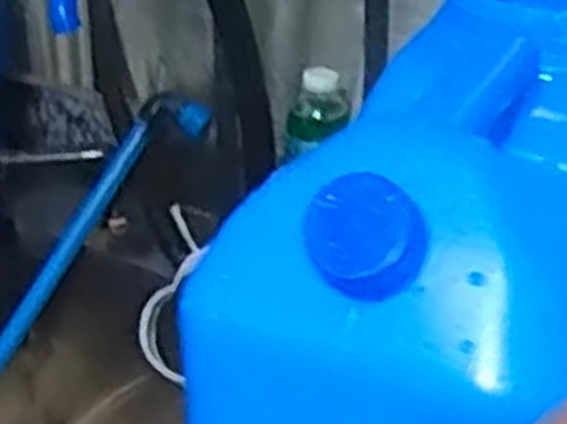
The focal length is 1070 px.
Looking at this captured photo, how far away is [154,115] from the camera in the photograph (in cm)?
101.5

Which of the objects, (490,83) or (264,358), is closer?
(264,358)

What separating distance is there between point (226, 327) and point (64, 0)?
0.373 metres

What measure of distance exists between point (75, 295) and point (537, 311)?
2.537 ft

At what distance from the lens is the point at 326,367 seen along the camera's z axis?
380 mm

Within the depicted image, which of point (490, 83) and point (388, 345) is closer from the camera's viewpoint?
point (388, 345)

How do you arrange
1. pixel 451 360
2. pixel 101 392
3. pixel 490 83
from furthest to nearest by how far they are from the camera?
pixel 101 392, pixel 490 83, pixel 451 360

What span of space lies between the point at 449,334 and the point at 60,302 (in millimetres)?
762

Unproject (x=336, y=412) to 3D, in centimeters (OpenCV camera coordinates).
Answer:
(1.9, 7.2, 38.5)

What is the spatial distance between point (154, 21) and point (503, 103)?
0.792 meters

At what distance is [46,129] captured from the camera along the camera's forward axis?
109.6 cm

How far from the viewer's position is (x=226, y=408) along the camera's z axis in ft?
1.330

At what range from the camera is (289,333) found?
0.382 metres

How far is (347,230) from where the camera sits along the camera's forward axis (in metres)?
0.347

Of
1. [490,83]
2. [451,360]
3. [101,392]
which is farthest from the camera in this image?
[101,392]

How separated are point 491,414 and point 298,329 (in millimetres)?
73

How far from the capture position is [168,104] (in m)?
0.985

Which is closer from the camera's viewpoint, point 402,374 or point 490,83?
point 402,374

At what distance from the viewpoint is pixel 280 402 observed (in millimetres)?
392

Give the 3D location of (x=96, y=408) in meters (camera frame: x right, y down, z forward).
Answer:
(-0.216, 0.226, 1.227)

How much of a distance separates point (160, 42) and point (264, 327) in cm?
85.1

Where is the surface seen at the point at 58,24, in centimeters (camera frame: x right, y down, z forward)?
(-14.6, -12.2, 69.6)

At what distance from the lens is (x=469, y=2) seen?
0.520 metres
